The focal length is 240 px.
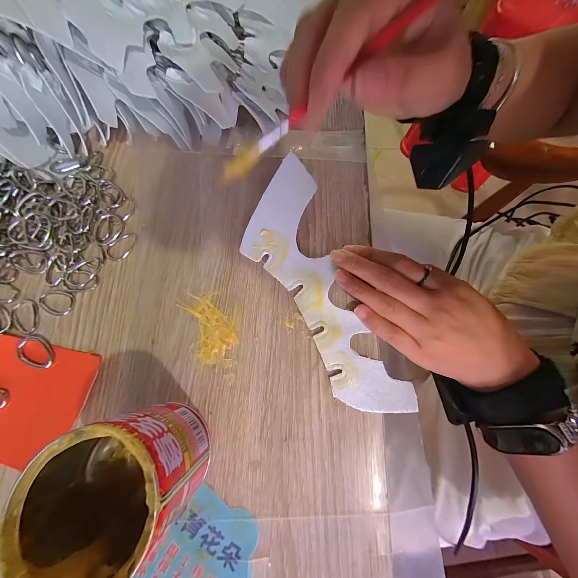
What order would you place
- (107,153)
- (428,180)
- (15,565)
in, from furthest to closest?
(107,153), (428,180), (15,565)

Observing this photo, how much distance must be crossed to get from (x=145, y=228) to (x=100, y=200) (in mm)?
47

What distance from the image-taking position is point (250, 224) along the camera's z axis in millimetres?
200

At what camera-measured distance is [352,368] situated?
17.5cm

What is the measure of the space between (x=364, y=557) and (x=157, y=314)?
212 mm

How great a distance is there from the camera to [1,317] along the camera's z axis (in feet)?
0.627

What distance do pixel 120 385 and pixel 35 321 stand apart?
9.0 cm

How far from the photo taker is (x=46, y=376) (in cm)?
18.0

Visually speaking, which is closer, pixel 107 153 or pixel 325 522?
pixel 325 522

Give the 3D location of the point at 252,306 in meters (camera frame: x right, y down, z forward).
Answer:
(-0.029, 0.014, 0.194)

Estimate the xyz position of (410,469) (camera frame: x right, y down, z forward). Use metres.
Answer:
(0.168, 0.249, 0.338)

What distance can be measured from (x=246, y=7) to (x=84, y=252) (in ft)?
0.902

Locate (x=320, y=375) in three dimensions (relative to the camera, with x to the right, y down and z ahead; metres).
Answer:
(0.023, 0.063, 0.178)

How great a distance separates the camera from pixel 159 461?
108mm

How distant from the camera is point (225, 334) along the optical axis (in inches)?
7.32

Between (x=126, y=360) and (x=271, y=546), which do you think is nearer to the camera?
(x=271, y=546)

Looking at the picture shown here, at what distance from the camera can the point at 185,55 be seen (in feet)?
0.628

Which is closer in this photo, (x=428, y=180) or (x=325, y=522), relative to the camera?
(x=325, y=522)

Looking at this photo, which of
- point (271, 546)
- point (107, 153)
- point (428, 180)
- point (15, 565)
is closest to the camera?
point (15, 565)

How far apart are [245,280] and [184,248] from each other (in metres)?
0.061

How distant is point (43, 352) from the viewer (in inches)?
7.23

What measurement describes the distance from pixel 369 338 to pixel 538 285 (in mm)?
280

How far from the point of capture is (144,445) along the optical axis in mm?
107
